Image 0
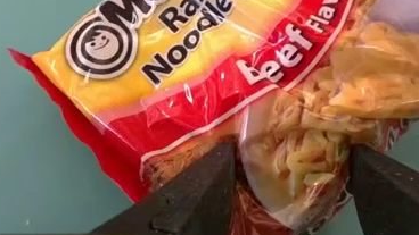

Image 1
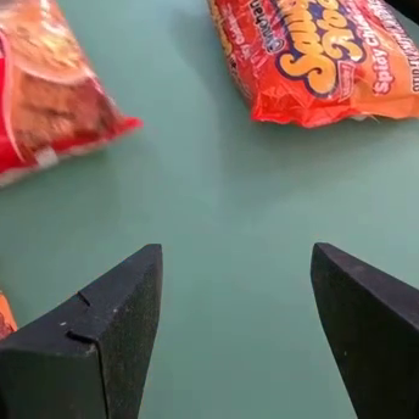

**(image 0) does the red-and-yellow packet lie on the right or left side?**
right

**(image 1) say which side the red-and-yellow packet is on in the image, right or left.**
right

